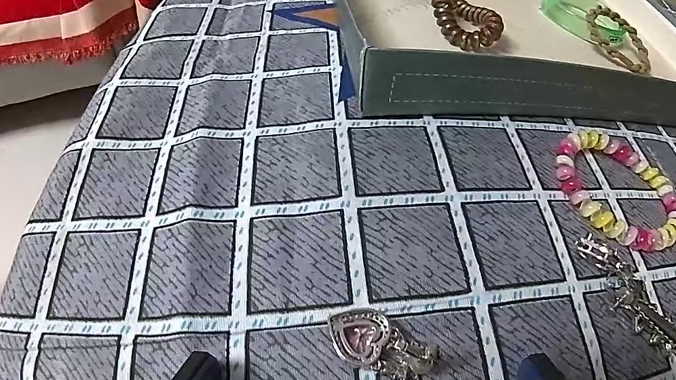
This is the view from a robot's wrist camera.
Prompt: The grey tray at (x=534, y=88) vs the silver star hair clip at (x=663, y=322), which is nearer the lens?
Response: Measured from the camera, the closer of the grey tray at (x=534, y=88) and the silver star hair clip at (x=663, y=322) is the silver star hair clip.

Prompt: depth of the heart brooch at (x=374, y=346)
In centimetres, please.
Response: Looking through the camera, the heart brooch at (x=374, y=346) is about 12.3 centimetres away.

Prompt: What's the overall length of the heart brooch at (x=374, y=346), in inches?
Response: Measured along its longest side, the heart brooch at (x=374, y=346) is about 1.4 inches.

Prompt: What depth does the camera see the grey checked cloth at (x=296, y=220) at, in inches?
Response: The grey checked cloth at (x=296, y=220) lies at roughly 5.8 inches from the camera.

